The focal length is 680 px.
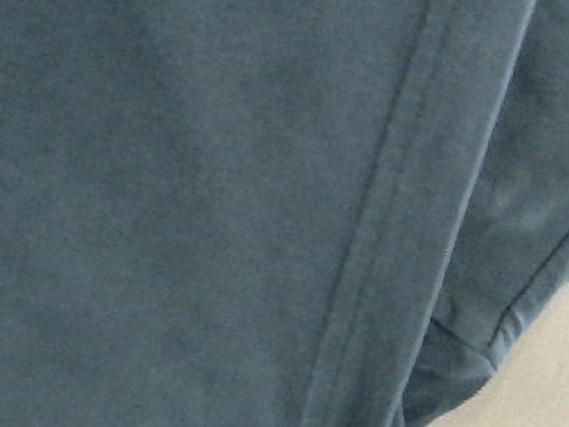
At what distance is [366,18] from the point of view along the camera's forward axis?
162 millimetres

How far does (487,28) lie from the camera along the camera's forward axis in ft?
0.54

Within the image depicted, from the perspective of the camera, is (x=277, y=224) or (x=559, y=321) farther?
(x=559, y=321)

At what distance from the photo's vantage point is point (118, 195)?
15.2 centimetres

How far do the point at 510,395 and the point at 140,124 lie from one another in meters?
0.14

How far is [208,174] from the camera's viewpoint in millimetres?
156

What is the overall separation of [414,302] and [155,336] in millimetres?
61

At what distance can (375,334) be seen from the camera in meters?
0.16

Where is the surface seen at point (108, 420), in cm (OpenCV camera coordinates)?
(-4.0, 4.7, 15.5)

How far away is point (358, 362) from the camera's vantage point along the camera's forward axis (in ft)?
0.53

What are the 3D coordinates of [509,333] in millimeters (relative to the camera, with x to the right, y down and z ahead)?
(64, 34, 195)

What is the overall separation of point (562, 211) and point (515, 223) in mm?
15

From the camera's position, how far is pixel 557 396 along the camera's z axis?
0.22 meters

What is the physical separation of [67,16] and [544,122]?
127 millimetres

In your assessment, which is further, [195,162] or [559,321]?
[559,321]

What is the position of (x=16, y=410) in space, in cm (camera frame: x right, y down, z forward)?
(-5.9, 4.4, 14.9)

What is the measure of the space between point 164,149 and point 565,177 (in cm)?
11.3

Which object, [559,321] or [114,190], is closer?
[114,190]

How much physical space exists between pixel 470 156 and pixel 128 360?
0.305 ft

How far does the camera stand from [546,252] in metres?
0.20

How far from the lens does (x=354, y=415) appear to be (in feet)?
0.52
